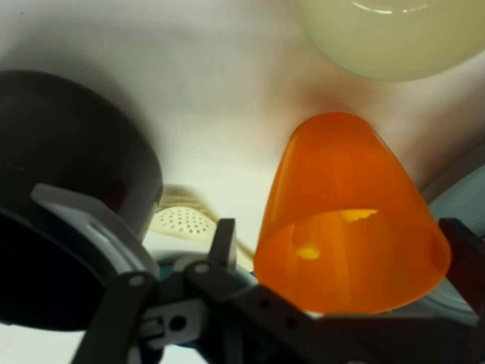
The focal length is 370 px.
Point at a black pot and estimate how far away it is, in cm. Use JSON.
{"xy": [31, 130], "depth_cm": 14.5}
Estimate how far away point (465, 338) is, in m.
0.084
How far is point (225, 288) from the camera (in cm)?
10.3
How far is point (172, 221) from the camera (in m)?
0.244
